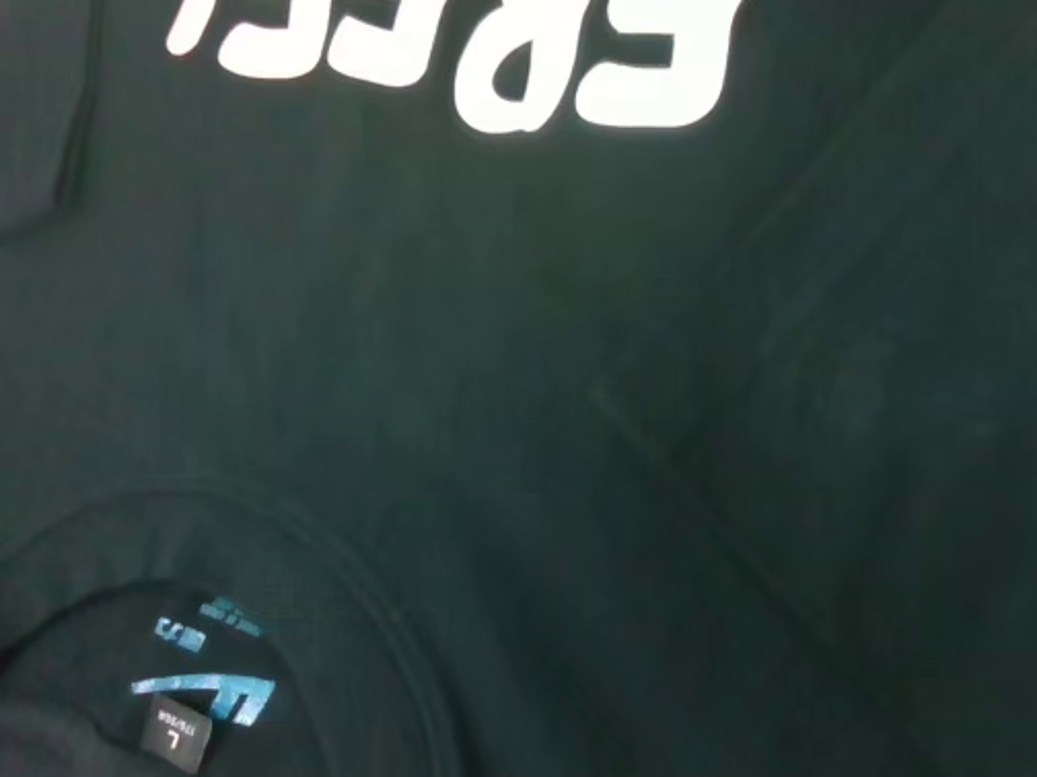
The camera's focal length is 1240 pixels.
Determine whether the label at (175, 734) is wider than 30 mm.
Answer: No.
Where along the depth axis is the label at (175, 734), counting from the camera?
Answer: The label at (175, 734) sits about 280 mm away.
